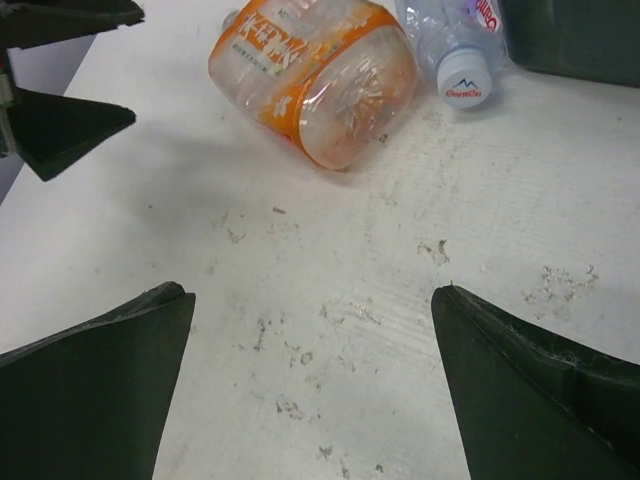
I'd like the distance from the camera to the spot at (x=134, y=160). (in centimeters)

43.0

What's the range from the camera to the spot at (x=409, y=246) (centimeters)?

27.3

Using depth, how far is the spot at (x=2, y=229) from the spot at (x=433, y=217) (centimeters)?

49.4

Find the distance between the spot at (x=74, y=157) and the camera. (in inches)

12.0

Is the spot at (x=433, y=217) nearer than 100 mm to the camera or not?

no

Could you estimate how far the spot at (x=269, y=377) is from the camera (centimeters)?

28.5

